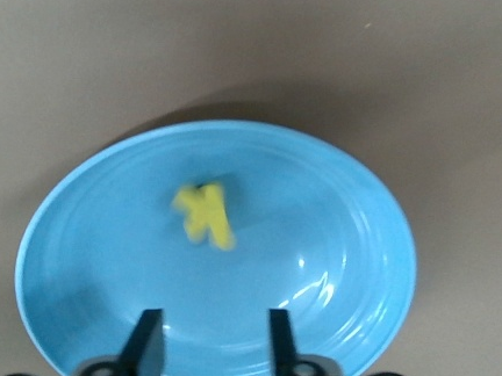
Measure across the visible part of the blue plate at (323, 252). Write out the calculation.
Actual size ≈ 19.0 cm
Edge pixels: (37, 345), (391, 194)
Size in the image = sqrt((391 - 37)^2 + (345 - 194)^2) = 385 px
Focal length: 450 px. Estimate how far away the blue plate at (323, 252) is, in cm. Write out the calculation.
Distance = focal length * actual size / size in the image = 450 * 19.0 / 385 = 22.2 cm
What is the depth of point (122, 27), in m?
0.19
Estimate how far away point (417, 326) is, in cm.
28.1
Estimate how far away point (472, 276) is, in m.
0.27
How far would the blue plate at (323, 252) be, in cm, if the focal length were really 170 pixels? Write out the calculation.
Distance = focal length * actual size / size in the image = 170 * 19.0 / 385 = 8.4 cm
